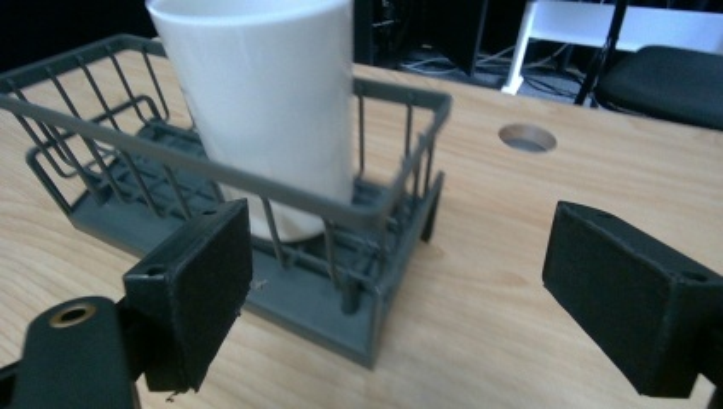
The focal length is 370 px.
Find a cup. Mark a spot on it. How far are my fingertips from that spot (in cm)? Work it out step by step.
Where the fingertips would meet: pixel (390, 225), depth ≈ 11.2 cm
Cup: pixel (260, 51), depth ≈ 11.4 cm
Forward = object depth - fingertip depth = 11.4 - 11.2 = 0.2 cm
Right of the fingertips ≈ -4.0 cm
Down from the fingertips ≈ -5.3 cm
Total distance = √(forward² + right² + down²) = √(0.2² + (-4.0)² + (-5.3)²) = 6.6 cm
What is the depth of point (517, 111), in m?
0.371
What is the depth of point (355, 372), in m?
0.182
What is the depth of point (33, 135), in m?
0.208
